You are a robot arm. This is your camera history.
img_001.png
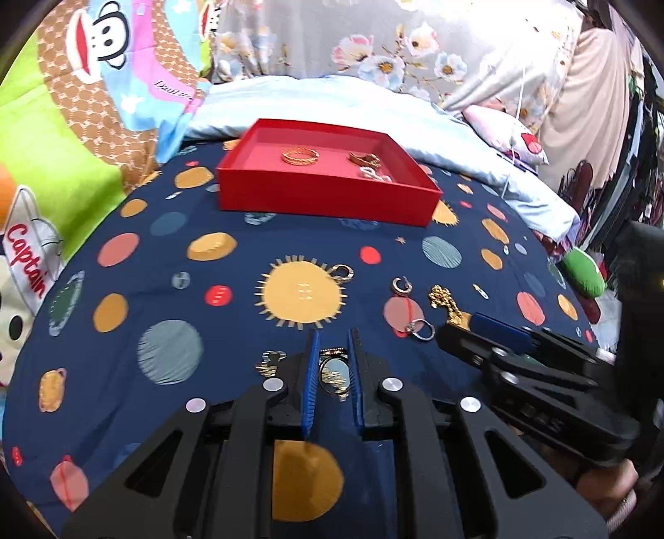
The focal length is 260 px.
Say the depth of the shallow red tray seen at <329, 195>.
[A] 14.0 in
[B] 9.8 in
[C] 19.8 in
B
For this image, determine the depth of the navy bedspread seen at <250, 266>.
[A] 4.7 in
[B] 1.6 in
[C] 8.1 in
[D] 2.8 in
C
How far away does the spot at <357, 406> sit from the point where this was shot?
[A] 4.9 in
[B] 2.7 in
B
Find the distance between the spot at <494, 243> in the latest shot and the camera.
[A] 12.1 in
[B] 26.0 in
A
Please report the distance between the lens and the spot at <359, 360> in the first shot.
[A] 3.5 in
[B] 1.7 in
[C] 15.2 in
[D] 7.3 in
A
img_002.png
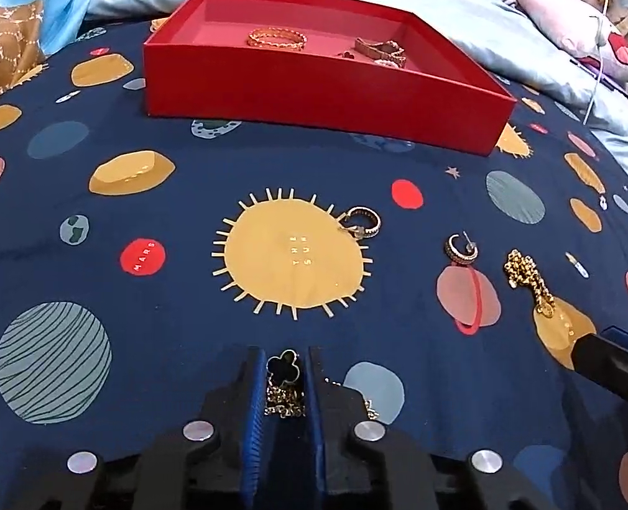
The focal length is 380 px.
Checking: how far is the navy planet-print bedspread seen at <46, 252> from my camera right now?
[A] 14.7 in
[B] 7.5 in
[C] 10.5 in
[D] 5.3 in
D
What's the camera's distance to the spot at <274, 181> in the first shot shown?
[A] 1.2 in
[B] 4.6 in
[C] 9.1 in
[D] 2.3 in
C
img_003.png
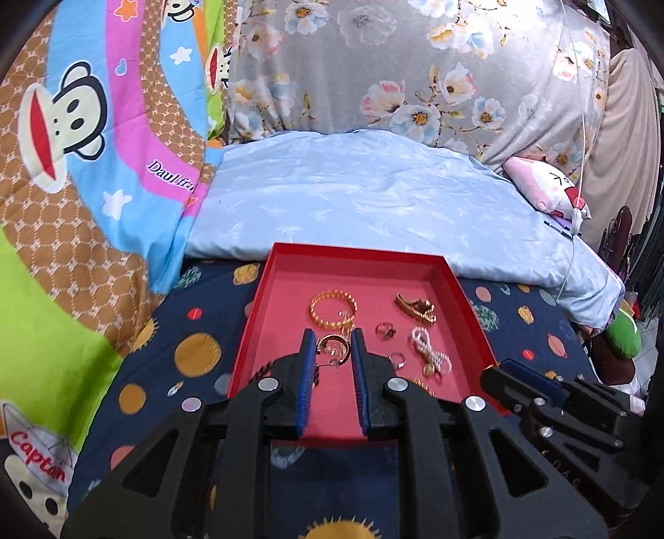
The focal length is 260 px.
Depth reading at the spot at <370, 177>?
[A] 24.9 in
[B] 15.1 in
A
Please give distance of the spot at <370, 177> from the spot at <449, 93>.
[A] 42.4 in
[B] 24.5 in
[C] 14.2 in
B
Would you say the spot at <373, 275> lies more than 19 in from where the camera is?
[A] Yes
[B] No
B
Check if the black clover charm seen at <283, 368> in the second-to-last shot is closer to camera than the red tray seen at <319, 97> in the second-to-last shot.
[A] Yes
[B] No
A
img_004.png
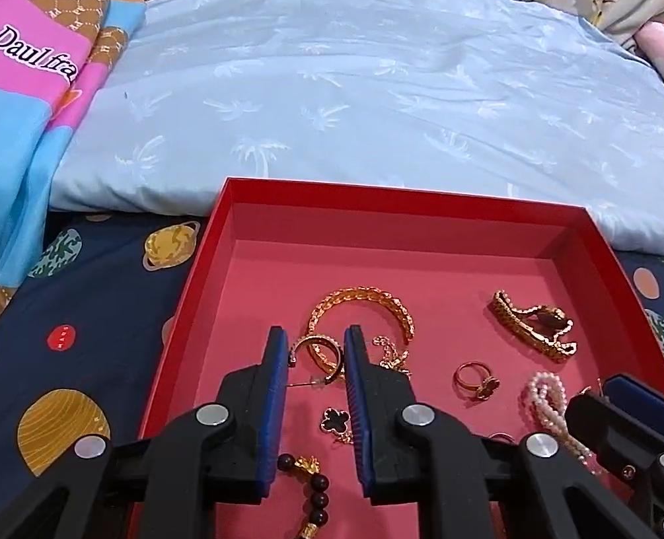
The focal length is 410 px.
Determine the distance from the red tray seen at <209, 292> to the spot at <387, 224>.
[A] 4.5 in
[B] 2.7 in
A
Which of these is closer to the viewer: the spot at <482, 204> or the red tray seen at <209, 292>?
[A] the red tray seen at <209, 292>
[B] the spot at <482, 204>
A
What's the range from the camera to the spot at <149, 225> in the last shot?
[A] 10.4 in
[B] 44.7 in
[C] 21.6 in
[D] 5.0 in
A
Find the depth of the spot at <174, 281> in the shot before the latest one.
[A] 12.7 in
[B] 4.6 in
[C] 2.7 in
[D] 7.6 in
A
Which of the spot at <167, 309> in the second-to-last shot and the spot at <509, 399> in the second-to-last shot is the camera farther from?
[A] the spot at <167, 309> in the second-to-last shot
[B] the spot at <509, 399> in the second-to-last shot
A
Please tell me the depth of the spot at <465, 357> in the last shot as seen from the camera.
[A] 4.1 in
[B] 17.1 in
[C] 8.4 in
C
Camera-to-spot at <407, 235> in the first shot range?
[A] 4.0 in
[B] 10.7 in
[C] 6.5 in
B
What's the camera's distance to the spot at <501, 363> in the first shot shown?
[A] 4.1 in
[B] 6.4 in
A
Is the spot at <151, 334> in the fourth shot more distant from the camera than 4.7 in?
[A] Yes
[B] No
A
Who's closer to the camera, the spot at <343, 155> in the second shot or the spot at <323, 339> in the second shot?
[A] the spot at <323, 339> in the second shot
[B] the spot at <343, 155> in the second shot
A
